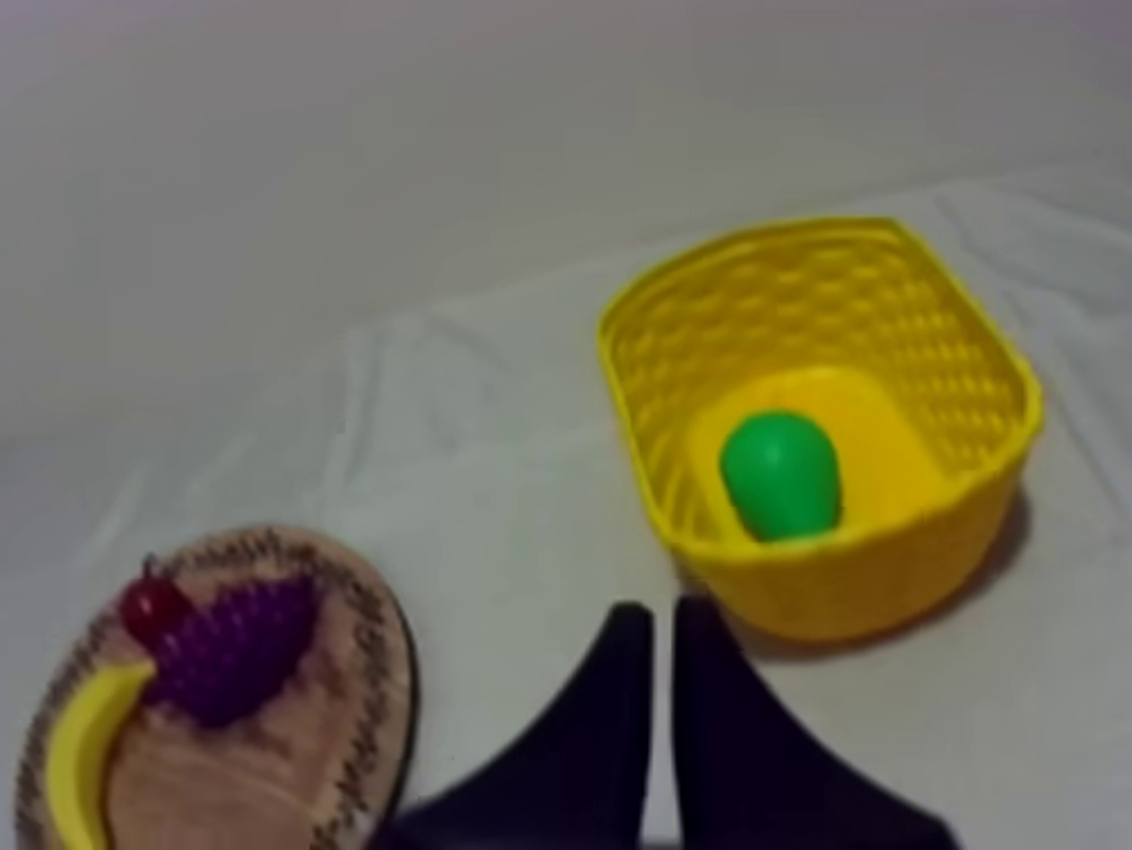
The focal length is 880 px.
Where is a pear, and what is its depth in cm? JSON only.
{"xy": [785, 475], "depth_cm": 41.4}
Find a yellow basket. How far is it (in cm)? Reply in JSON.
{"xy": [859, 577], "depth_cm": 34.7}
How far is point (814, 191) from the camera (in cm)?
65.6
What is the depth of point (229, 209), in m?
0.594
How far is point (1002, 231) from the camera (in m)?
0.609
